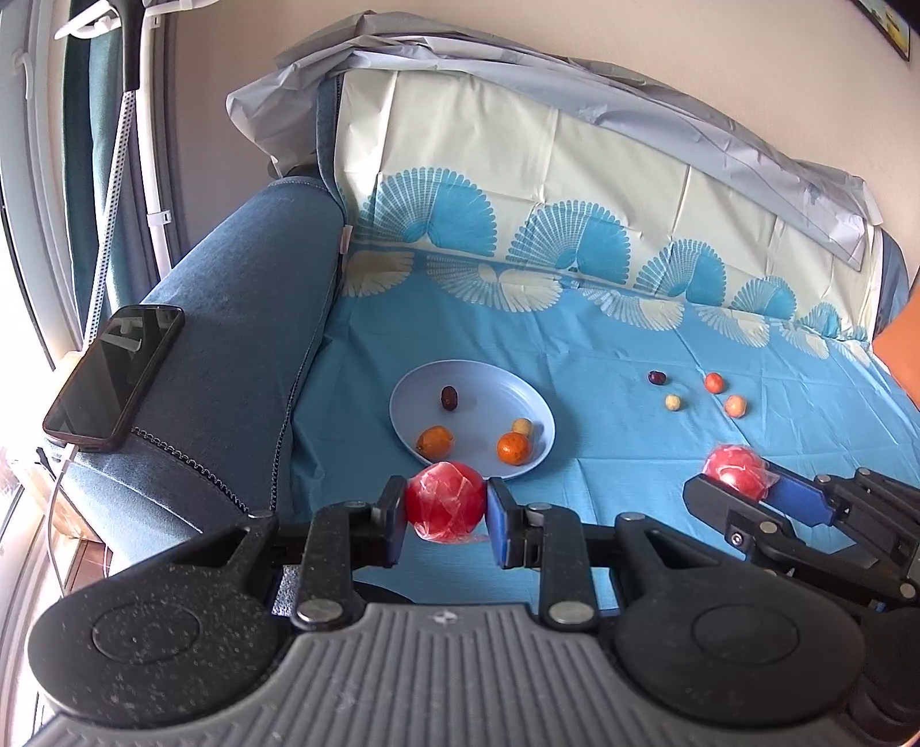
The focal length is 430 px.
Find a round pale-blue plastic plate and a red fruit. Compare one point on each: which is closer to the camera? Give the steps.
Round pale-blue plastic plate: pixel (493, 397), depth ≈ 56.1 cm
Red fruit: pixel (445, 499), depth ≈ 13.2 cm
Compare the depths: 13.2 < 56.1
Answer: red fruit
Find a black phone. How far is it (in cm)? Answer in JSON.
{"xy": [94, 408], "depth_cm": 22.9}
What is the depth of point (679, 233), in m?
0.811
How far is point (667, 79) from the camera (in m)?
0.729
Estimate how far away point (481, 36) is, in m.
0.629
